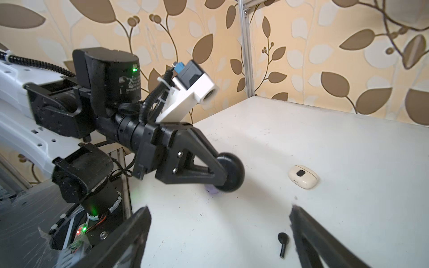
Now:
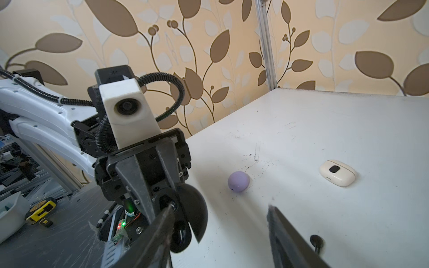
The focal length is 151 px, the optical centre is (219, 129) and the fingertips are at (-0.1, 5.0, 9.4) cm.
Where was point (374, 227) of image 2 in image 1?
[330, 224]
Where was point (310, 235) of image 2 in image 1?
[278, 232]
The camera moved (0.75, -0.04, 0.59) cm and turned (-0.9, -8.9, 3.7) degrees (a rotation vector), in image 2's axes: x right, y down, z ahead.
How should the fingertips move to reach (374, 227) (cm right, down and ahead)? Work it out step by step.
Same point in image 1: (330, 224)
Lens distortion: small
With the camera's turn undone = (330, 224) rotated by (0.9, 8.9, -3.7) degrees = (377, 225)
Parallax in x = 377 - 374 = 3 px, too small to triangulate
Depth by eye: about 21.7 cm
Right of the camera: about 22.4 cm
Down from the camera: about 13.2 cm
Offset = (right, down, depth) - fingertips = (22.4, 13.2, 21.7) - (-0.1, 5.0, 9.4) = (22.5, 8.2, 12.3) cm
Would closing now pinch that exact spot? no
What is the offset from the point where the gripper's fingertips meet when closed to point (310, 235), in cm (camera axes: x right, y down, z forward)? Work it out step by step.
Same point in image 1: (278, 232)
Lens distortion: small
With the camera's turn undone = (278, 232) rotated by (0.9, 8.9, -3.7) degrees = (313, 232)
Parallax in x = 313 - 310 = 3 px, too small to triangulate
Depth by eye: about 23.4 cm
Right of the camera: about 14.0 cm
Down from the camera: about 15.4 cm
Offset = (right, down, depth) - fingertips = (14.0, 15.4, 23.4) - (-0.1, 5.0, 9.4) = (14.1, 10.4, 14.0) cm
Would closing now pinch that exact spot? no
